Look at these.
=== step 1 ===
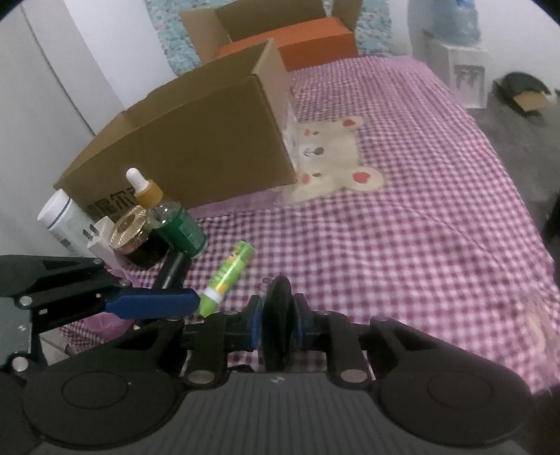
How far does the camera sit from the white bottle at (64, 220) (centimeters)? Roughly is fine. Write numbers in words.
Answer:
Twenty-three centimetres
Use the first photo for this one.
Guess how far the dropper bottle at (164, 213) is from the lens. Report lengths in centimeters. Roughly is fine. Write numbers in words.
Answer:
Nineteen centimetres
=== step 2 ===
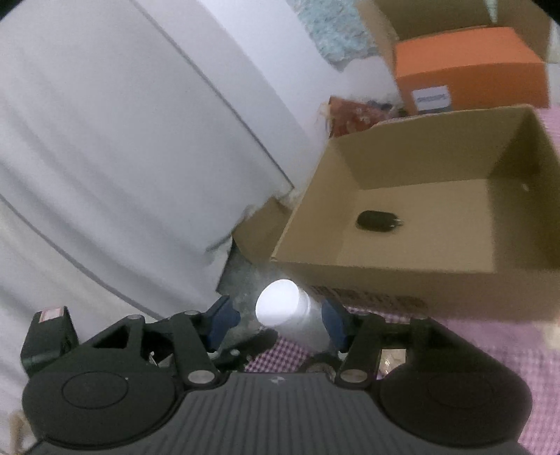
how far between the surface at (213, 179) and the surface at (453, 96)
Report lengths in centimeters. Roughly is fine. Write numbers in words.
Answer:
Ninety-nine centimetres
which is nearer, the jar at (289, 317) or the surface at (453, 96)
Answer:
The jar at (289, 317)
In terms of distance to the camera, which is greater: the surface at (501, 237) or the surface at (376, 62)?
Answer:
The surface at (376, 62)
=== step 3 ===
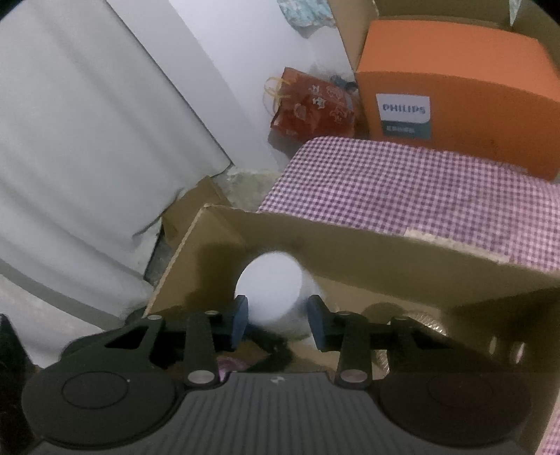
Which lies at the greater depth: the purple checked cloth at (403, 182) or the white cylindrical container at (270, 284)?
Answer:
The purple checked cloth
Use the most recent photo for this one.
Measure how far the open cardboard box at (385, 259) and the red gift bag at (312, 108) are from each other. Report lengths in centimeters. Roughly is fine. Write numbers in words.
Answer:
Seventy-five centimetres
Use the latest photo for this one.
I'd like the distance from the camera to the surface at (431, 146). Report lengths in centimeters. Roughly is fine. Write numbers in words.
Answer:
Forty centimetres
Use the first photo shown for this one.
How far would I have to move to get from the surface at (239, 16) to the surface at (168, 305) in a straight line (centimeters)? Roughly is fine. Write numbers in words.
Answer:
One hundred seven centimetres
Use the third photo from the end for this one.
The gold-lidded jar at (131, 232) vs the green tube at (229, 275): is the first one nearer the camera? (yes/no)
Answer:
No
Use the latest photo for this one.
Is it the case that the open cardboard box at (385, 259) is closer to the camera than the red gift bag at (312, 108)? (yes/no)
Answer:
Yes
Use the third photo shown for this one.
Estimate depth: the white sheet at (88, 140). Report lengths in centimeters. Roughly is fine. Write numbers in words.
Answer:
Seventy-one centimetres
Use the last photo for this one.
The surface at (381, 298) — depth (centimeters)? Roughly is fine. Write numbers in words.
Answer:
Twenty-three centimetres
